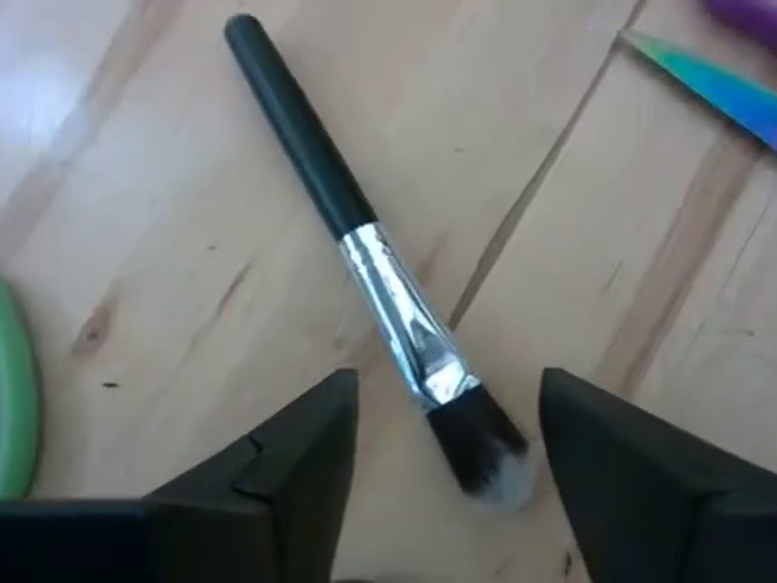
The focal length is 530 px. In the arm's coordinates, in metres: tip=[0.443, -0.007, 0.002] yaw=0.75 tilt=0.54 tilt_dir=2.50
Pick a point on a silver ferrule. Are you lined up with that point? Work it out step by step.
Silver ferrule: pixel (429, 361)
Going straight down, the gripper lands at: (453, 388)
Error right in the picture ≈ -0.005 m
Error up in the picture ≈ 0.006 m
Picture right, in the arm's axes = (cos(yaw), sin(yaw)) = (cos(0.75), sin(0.75)) = (0.732, 0.682)
Picture up, in the arm's axes = (-sin(yaw), cos(yaw)) = (-0.682, 0.732)
Move = error right × picture right + error up × picture up = -0.005 × (0.732, 0.682) + 0.006 × (-0.682, 0.732) = (-0.008, 0.001) m
Target = tip + move = (0.443, -0.007) + (-0.008, 0.001) = (0.435, -0.006) m
Distance to move = √((-0.008)² + 0.001²) = 0.008 m
Lined up (within 0.02 m)? 0.008 < 0.02, so yes
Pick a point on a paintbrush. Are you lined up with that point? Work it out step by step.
Paintbrush: pixel (484, 446)
Going straight down, the gripper lands at: (453, 388)
Error right in the picture ≈ 0.007 m
Error up in the picture ≈ -0.013 m
Picture right, in the arm's axes = (cos(yaw), sin(yaw)) = (cos(0.75), sin(0.75)) = (0.732, 0.682)
Picture up, in the arm's axes = (-sin(yaw), cos(yaw)) = (-0.682, 0.732)
Move = error right × picture right + error up × picture up = 0.007 × (0.732, 0.682) + (-0.013) × (-0.682, 0.732) = (0.014, -0.005) m
Target = tip + move = (0.443, -0.007) + (0.014, -0.005) = (0.457, -0.012) m
Distance to move = √(0.014² + (-0.005)²) = 0.015 m
Lined up (within 0.02 m)? 0.015 < 0.02, so yes
